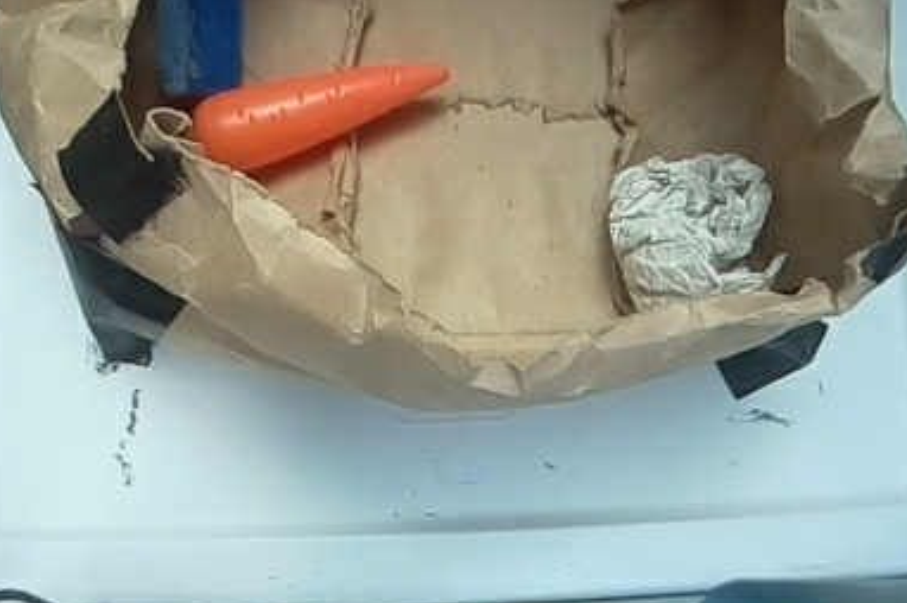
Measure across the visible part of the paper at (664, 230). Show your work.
Real size ~ 4.8 cm
Edge pixels: (608, 233), (763, 225)
Size in the image = sqrt((763 - 608)**2 + (233 - 225)**2) = 155 px
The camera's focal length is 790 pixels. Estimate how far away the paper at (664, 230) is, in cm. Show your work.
Distance = focal length * real size / size in the image = 790 * 4.8 / 155 = 24.5 cm
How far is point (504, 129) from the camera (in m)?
0.303
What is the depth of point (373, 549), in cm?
29.0
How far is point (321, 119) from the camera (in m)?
0.281
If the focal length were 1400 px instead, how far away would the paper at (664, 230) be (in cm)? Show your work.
Distance = focal length * real size / size in the image = 1400 * 4.8 / 155 = 43.4 cm
